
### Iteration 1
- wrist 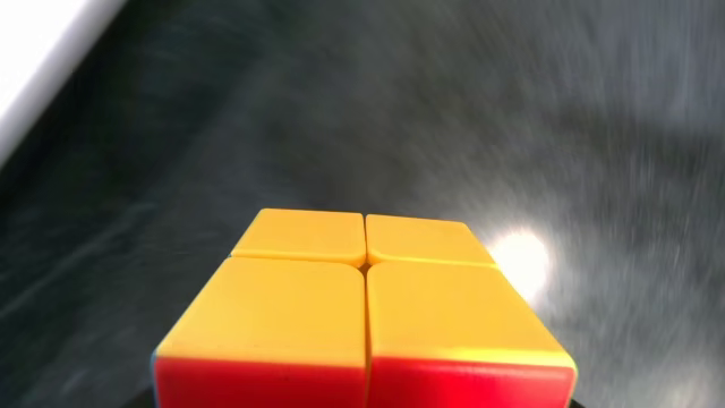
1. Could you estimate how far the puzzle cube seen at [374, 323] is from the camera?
Along the camera's viewing axis, the puzzle cube seen at [374, 323] is 57 millimetres out.

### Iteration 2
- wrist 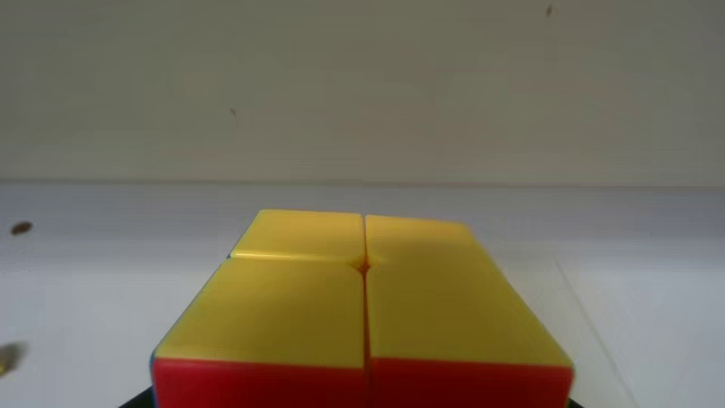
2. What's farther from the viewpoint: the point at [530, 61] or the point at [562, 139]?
Looking at the point at [530, 61] and the point at [562, 139], the one further back is the point at [562, 139].
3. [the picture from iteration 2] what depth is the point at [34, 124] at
The distance between the lens and the point at [34, 124] is 192 millimetres.
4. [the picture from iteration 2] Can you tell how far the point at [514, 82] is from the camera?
The depth of the point at [514, 82] is 200 millimetres.
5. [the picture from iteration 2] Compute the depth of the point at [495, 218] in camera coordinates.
Along the camera's viewing axis, the point at [495, 218] is 224 millimetres out.
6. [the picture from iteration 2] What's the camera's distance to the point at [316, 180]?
The point at [316, 180] has a depth from the camera of 226 millimetres.
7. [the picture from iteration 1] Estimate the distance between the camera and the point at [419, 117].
The point at [419, 117] appears at a camera distance of 220 millimetres.
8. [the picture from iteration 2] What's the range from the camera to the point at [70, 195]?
Measured from the camera, the point at [70, 195] is 209 millimetres away.
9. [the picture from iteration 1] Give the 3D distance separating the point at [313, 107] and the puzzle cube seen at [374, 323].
The point at [313, 107] and the puzzle cube seen at [374, 323] sit about 186 millimetres from each other.
